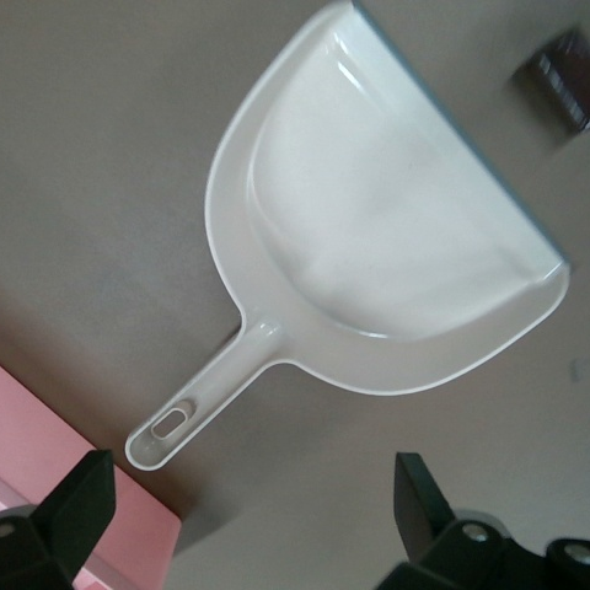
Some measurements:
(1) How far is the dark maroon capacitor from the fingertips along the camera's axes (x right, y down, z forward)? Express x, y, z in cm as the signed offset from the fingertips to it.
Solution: (17.1, -19.3, 10.4)
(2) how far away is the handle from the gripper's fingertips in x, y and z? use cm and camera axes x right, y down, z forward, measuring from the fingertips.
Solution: (-7.6, 3.4, 16.4)
